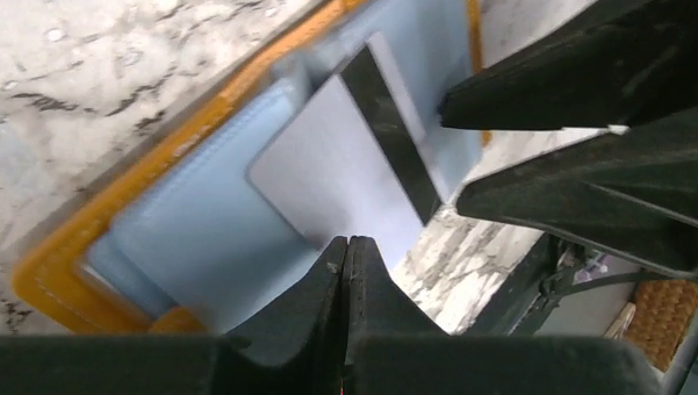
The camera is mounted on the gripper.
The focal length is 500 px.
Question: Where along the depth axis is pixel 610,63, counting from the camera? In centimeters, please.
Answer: 15.7 cm

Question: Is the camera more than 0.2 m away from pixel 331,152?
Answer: no

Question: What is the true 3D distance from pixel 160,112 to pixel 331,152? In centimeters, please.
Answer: 4.8 cm

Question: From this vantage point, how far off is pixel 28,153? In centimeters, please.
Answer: 10.0 cm

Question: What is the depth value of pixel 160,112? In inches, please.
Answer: 4.5 in

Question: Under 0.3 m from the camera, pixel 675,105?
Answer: yes

